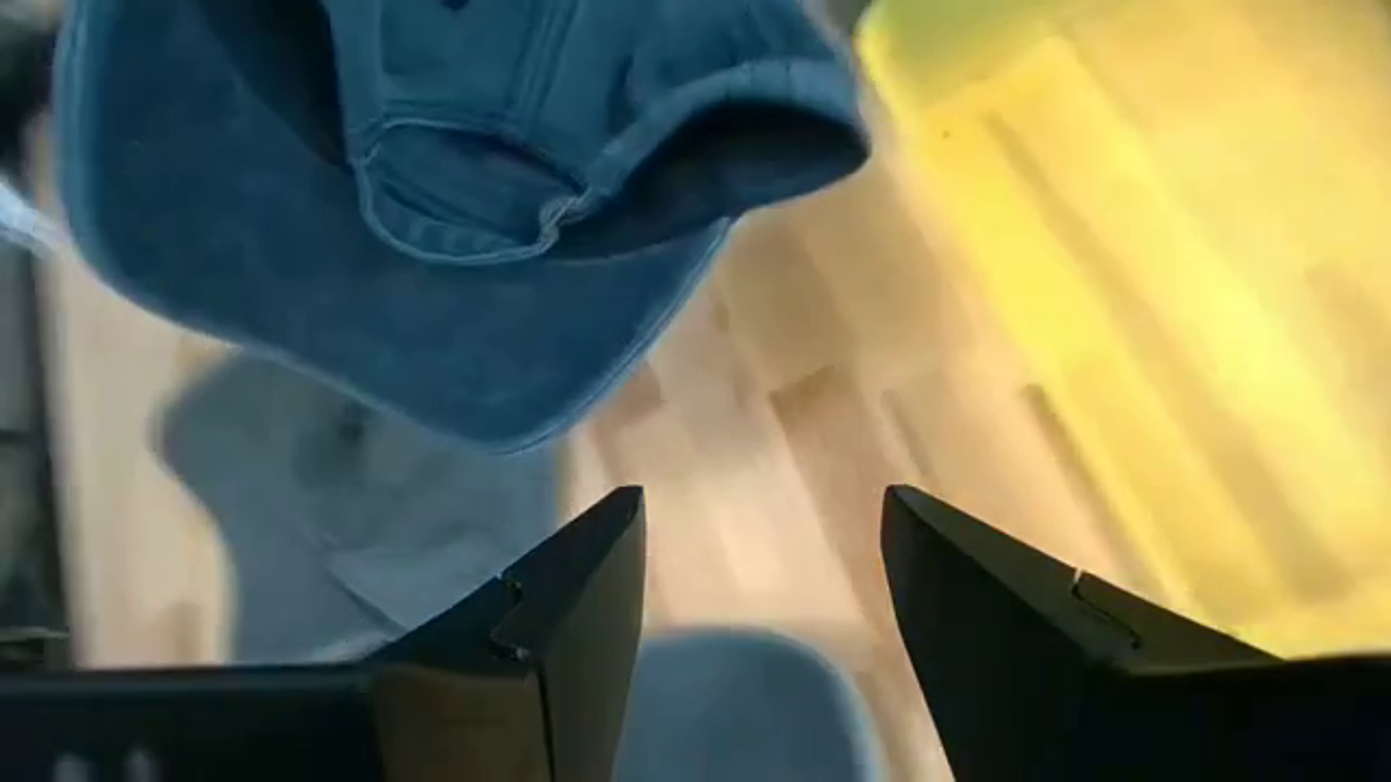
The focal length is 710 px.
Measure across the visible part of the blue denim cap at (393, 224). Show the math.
True size ≈ 18.1 cm
Opposite edges: (70, 224), (731, 224)
Size in the image = 731 - 70 = 661 px
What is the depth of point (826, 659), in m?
0.261
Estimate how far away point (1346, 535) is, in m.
0.237
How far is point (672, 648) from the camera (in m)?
0.299
